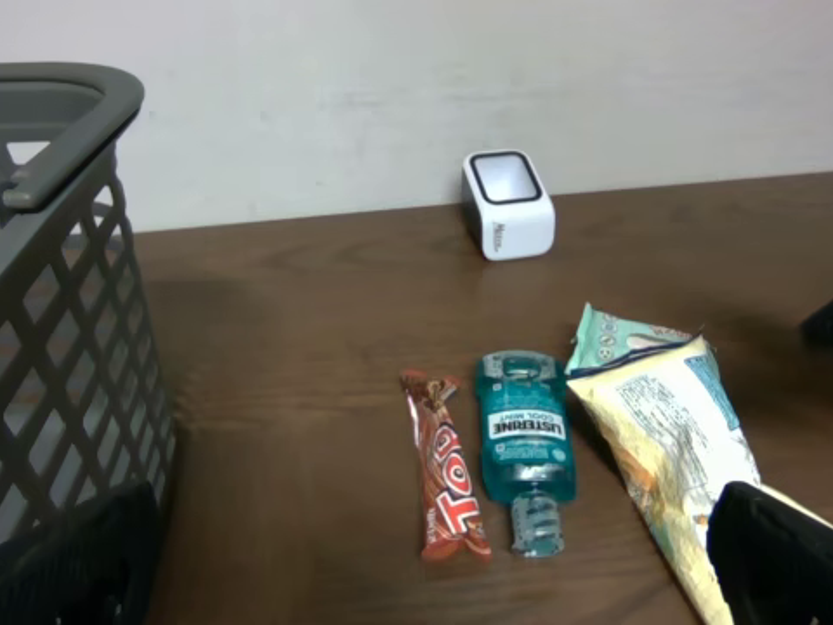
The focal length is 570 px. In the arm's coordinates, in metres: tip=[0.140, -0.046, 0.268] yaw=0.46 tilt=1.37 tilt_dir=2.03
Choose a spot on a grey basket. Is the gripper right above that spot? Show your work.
Grey basket: pixel (23, 417)
Where the gripper would land: below the picture
Offset right in the picture ≈ -0.158 m
Offset up in the picture ≈ 0.092 m
Picture right, in the arm's axes = (cos(yaw), sin(yaw)) = (cos(0.46), sin(0.46)) = (0.896, 0.444)
Picture up, in the arm's axes = (-sin(yaw), cos(yaw)) = (-0.444, 0.896)
Move = offset right × picture right + offset up × picture up = -0.158 × (0.896, 0.444) + 0.092 × (-0.444, 0.896) = (-0.182, 0.012) m
New position = tip + move = (0.140, -0.046) + (-0.182, 0.012) = (-0.042, -0.034) m
Distance to move = √((-0.182)² + 0.012²) = 0.182 m
Lined up (within 0.02 m)? 0.182 ≥ 0.02, so no
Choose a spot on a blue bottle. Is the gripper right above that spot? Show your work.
Blue bottle: pixel (528, 471)
Where the gripper would land: below the picture
Offset right in the picture ≈ 0.071 m
Offset up in the picture ≈ 0.191 m
Picture right, in the arm's axes = (cos(yaw), sin(yaw)) = (cos(0.46), sin(0.46)) = (0.896, 0.444)
Picture up, in the arm's axes = (-sin(yaw), cos(yaw)) = (-0.444, 0.896)
Move = offset right × picture right + offset up × picture up = 0.071 × (0.896, 0.444) + 0.191 × (-0.444, 0.896) = (-0.021, 0.203) m
New position = tip + move = (0.140, -0.046) + (-0.021, 0.203) = (0.119, 0.157) m
Distance to move = √((-0.021)² + 0.203²) = 0.204 m
Lined up (within 0.02 m)? 0.204 ≥ 0.02, so no
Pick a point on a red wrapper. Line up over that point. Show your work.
Red wrapper: pixel (452, 511)
Where the gripper would land: below the picture
Offset right in the picture ≈ 0.018 m
Offset up in the picture ≈ 0.164 m
Picture right, in the arm's axes = (cos(yaw), sin(yaw)) = (cos(0.46), sin(0.46)) = (0.896, 0.444)
Picture up, in the arm's axes = (-sin(yaw), cos(yaw)) = (-0.444, 0.896)
Move = offset right × picture right + offset up × picture up = 0.018 × (0.896, 0.444) + 0.164 × (-0.444, 0.896) = (-0.057, 0.155) m
New position = tip + move = (0.140, -0.046) + (-0.057, 0.155) = (0.083, 0.109) m
Distance to move = √((-0.057)² + 0.155²) = 0.165 m
Lined up to begin with (within 0.02 m)? 0.165 ≥ 0.02, so no
